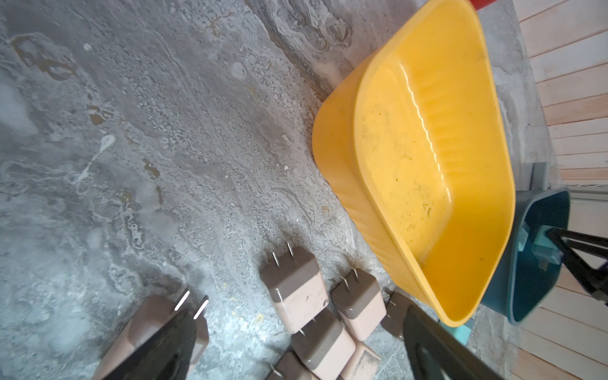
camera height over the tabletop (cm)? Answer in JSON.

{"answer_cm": 15.2}

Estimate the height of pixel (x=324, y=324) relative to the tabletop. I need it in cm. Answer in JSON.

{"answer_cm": 2.1}

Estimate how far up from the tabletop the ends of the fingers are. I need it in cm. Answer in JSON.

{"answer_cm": 7.4}

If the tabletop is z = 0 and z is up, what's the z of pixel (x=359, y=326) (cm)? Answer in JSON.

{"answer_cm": 2.7}

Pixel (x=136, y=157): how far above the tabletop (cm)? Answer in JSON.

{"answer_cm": 0.0}

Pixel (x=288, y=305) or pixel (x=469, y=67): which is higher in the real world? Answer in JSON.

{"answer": "pixel (x=469, y=67)"}

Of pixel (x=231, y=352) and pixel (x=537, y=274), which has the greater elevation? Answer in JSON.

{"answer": "pixel (x=537, y=274)"}

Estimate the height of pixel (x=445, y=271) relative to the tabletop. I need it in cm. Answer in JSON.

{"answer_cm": 3.3}

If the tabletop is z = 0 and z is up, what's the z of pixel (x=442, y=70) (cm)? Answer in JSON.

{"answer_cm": 3.8}

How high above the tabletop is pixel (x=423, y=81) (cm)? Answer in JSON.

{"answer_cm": 2.0}

